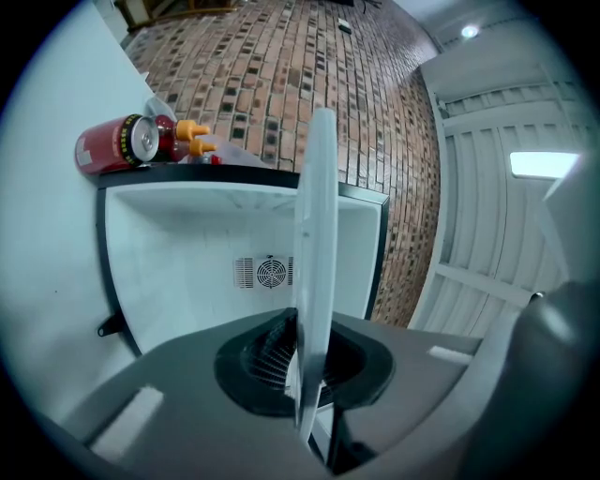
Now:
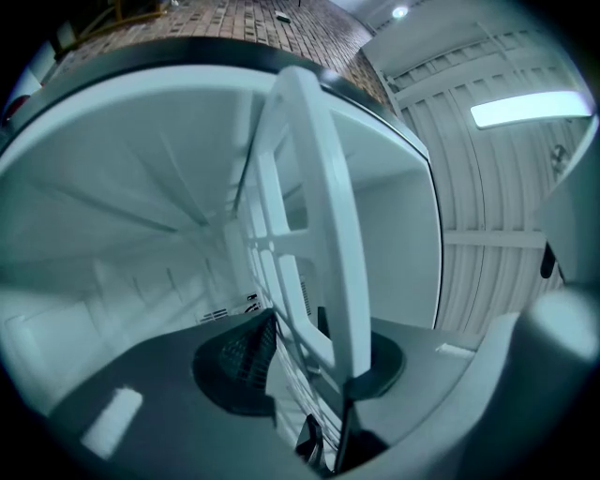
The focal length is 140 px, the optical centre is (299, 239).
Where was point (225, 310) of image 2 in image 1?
[251, 260]
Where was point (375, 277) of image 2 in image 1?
[339, 263]
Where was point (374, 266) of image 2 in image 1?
[340, 256]
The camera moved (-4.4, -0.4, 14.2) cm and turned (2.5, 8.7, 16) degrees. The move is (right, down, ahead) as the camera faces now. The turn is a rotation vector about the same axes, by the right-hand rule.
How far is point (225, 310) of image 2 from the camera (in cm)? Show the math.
Same point in image 1: (251, 260)
Lens distortion: too large to triangulate
Depth by eye ≈ 19.6 cm
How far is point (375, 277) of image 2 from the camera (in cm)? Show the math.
Same point in image 1: (339, 263)
Lens distortion: too large to triangulate
Depth by eye ≈ 16.7 cm
